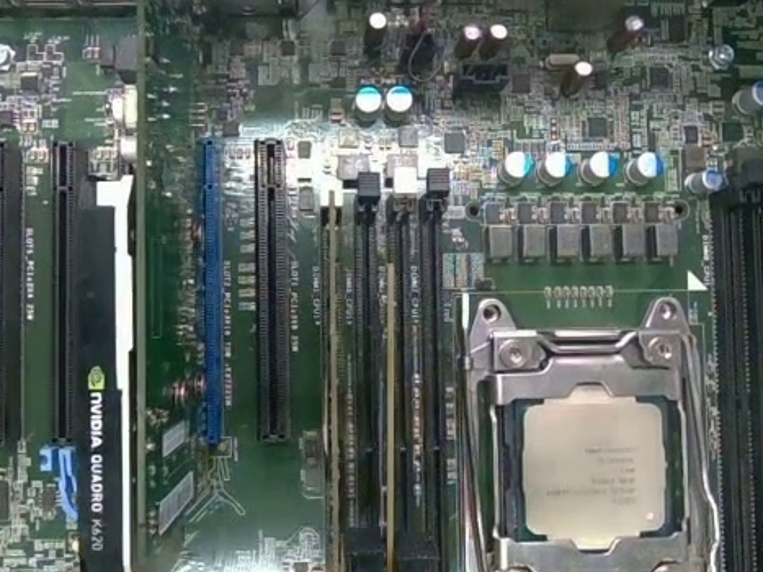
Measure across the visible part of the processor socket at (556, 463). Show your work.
Actual size ≈ 7.5 cm
Edge pixels: (464, 463), (708, 463)
Size in the image = 708 − 464 = 244 px
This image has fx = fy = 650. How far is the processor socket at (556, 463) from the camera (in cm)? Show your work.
Depth = focal length × actual size / size in the image = 650 × 7.5 / 244 = 20.0 cm
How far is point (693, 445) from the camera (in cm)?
20.0
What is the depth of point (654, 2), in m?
0.208
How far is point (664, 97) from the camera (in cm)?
20.6
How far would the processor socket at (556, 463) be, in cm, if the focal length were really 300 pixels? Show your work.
Depth = focal length × actual size / size in the image = 300 × 7.5 / 244 = 9.2 cm
